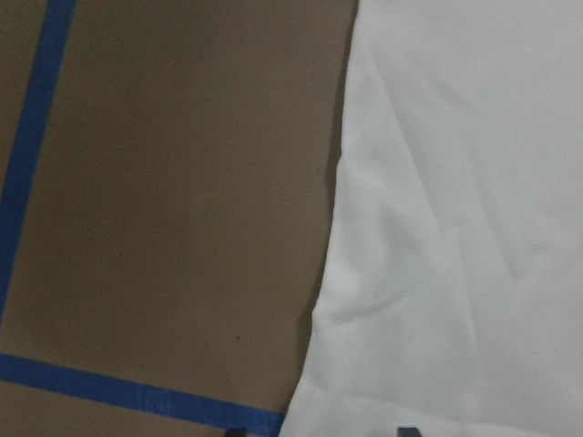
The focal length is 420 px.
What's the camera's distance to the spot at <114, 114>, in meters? 0.153 m
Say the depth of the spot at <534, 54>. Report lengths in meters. 0.157 m
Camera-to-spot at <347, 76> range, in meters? 0.154 m
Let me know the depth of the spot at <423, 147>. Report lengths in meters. 0.156 m
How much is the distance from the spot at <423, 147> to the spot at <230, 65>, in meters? 0.076 m
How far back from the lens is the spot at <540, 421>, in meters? 0.159 m
